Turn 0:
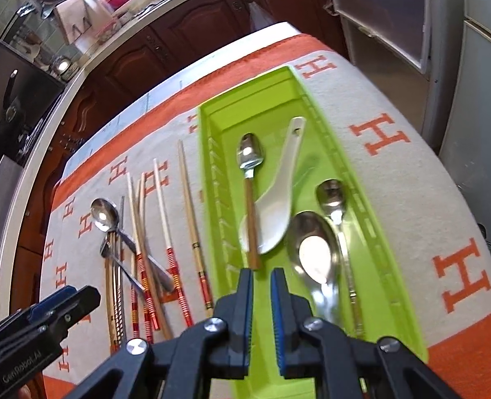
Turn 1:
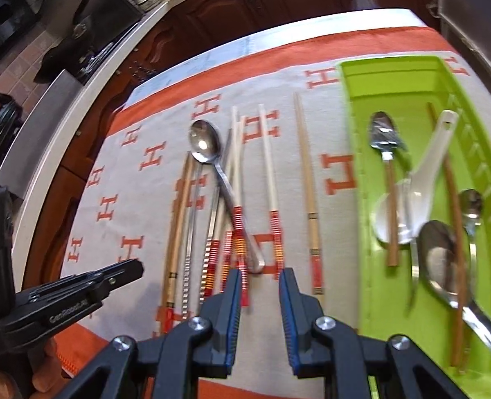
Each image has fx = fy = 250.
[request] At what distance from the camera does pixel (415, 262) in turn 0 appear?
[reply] 15.2 centimeters
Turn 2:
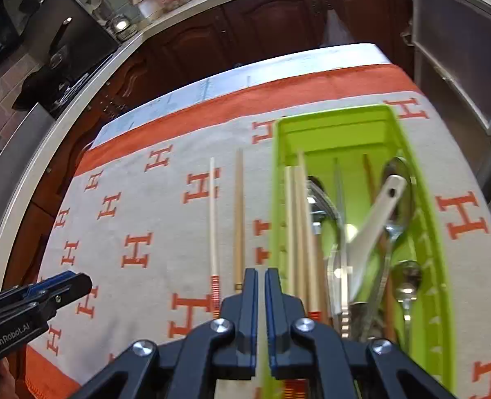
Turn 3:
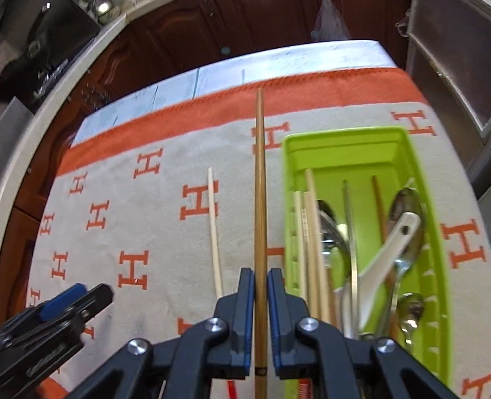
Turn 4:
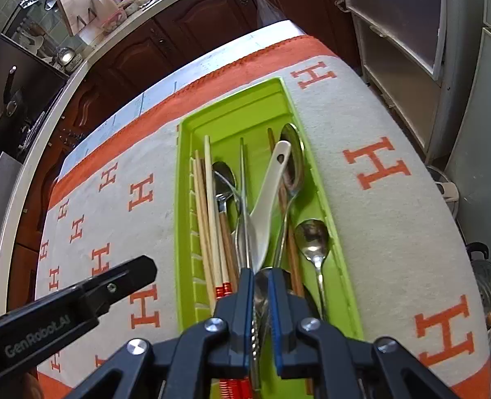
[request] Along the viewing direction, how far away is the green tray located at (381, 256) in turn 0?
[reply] 14.0 centimeters
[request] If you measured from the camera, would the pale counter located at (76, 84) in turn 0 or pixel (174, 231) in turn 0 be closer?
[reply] Pixel (174, 231) in turn 0
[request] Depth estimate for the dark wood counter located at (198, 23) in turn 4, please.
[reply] 79.4 centimeters
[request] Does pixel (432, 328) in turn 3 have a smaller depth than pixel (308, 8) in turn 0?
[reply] Yes
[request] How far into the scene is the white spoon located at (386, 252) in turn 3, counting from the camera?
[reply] 16.2 centimeters
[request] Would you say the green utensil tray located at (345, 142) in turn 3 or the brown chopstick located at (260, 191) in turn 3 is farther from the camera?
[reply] The green utensil tray
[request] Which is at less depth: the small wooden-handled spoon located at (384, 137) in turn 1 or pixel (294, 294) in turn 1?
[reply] Pixel (294, 294) in turn 1
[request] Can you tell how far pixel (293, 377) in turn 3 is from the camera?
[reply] 6.3 centimeters
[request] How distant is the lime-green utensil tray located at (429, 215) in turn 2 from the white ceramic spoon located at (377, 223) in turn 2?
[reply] 3.9 centimeters
